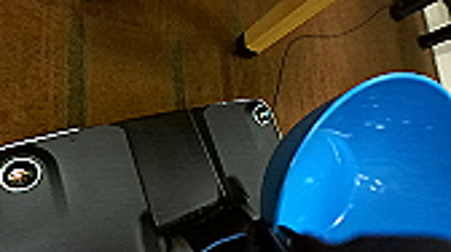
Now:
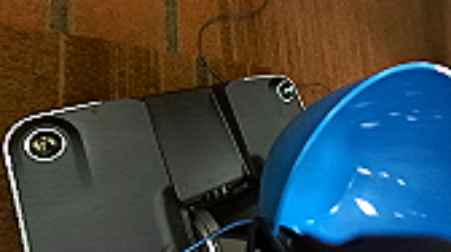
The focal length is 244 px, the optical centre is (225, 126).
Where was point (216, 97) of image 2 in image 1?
[194, 120]
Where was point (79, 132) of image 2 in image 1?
[55, 161]
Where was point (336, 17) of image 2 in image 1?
[311, 40]
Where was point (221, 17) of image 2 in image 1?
[202, 39]
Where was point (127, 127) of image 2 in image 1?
[105, 154]
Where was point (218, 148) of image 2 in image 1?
[196, 171]
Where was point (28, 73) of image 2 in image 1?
[3, 95]
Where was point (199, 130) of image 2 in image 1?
[178, 153]
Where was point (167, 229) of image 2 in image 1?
out of view
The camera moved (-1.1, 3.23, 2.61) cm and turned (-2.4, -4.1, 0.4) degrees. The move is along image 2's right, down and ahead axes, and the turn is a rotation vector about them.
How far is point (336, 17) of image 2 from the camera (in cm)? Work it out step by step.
Match in image 1: (311, 40)
Lens distortion: small
With the camera's turn undone = (311, 40) rotated by (2.4, 4.1, -0.4) degrees = (332, 25)
Parallax in y = 25 - 17 = 8 px, too small to triangulate
Depth ≈ 136.7 cm
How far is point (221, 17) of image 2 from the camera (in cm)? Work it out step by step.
Match in image 1: (202, 39)
Lens distortion: small
With the camera's turn undone = (202, 39) rotated by (2.4, 4.1, -0.4) degrees = (219, 28)
Parallax in y = 28 - 17 = 11 px
Pixels from centre = 28 - 126 = -98 px
Depth = (focal length · move down - pixels from centre · move ahead) / parallax = (244 · 3.23 - (-98) · 2.61) / 11 = (788.12 - (-255.78)) / 11 = 1043.9 / 11 = 94.9 cm
